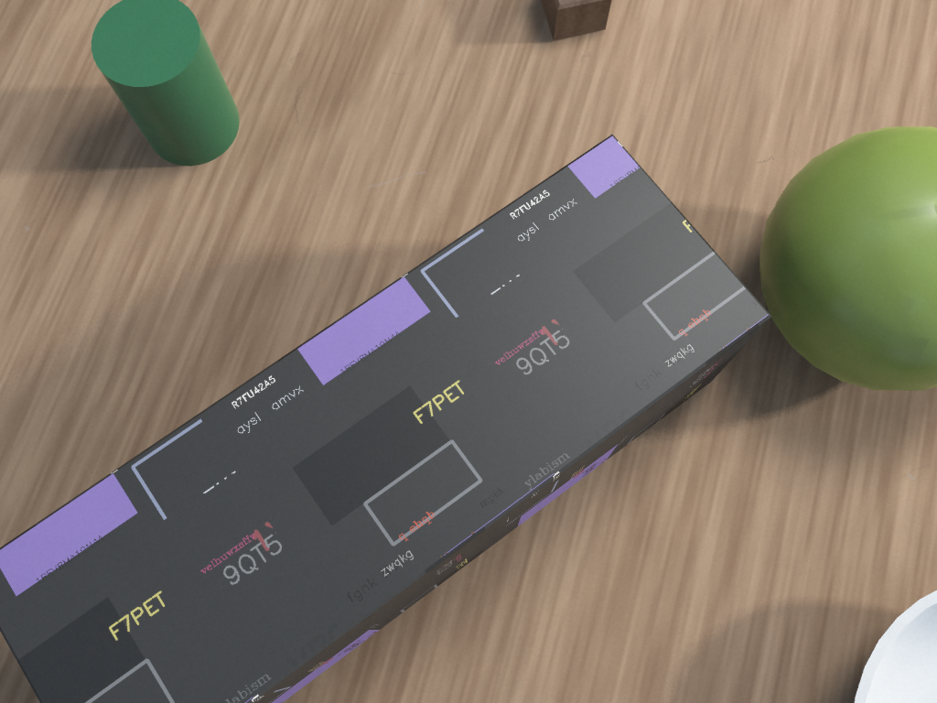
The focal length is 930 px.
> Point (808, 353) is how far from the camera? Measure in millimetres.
287 millimetres
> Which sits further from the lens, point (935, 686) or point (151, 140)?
Point (151, 140)
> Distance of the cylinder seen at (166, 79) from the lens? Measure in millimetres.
294 millimetres
